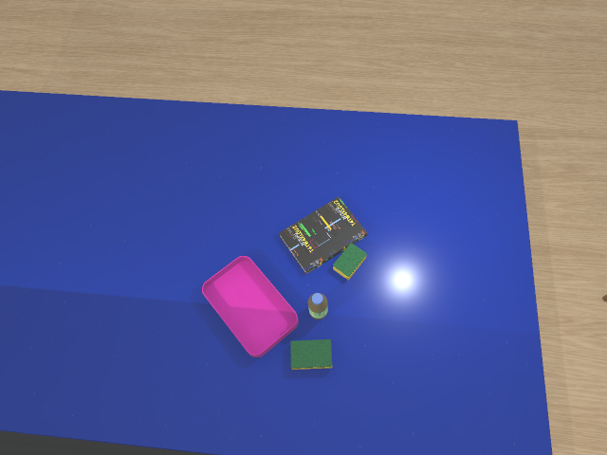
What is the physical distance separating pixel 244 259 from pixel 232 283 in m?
0.083

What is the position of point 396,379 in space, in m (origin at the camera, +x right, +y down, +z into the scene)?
(0.260, 0.423, 1.283)

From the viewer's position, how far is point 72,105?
1.765 m

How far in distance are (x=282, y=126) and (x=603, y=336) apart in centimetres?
168.2

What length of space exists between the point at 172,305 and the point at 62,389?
36.8cm

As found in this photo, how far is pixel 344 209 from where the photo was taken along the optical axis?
1.491 m

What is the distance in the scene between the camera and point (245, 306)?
139.4 cm

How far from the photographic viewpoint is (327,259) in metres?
1.430

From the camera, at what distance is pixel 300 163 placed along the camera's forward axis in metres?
1.602

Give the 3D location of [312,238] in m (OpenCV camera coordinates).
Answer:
(0.029, 0.034, 1.454)

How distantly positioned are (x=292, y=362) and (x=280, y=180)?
609 millimetres

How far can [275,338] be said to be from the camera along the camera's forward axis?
1347mm

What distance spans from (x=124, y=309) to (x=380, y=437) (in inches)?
32.56

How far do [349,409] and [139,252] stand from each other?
0.801m

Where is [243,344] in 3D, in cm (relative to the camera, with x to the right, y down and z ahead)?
(-17.4, 33.8, 134.6)

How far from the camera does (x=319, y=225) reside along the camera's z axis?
1.473 metres

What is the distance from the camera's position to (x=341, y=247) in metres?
1.435

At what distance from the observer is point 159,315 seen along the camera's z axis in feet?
4.594
